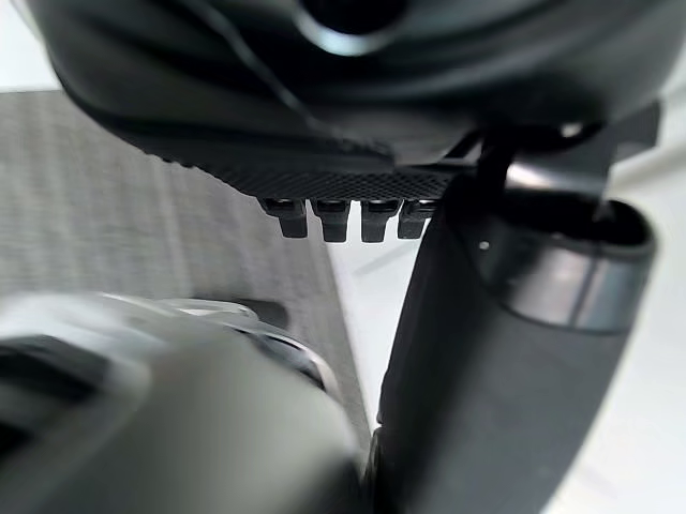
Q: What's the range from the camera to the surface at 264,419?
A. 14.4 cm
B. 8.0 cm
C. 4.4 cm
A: B
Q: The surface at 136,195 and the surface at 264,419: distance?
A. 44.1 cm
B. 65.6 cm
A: B
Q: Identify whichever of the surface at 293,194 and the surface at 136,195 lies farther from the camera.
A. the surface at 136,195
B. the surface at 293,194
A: A
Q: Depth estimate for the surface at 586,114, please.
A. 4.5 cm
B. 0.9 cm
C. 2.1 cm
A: A
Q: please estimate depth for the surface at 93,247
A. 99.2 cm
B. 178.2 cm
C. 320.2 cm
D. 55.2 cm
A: D
